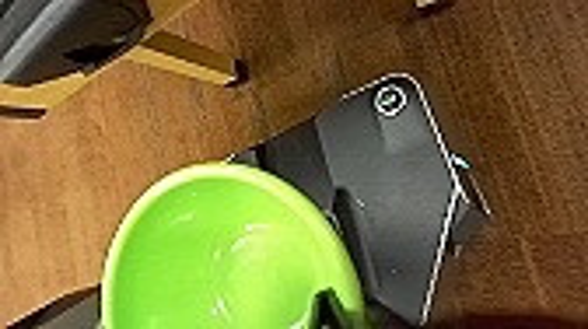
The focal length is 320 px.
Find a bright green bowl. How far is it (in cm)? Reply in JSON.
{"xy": [229, 253], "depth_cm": 16.9}
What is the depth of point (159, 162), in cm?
146.6
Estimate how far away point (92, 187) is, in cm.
180.8
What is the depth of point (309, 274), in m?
0.154
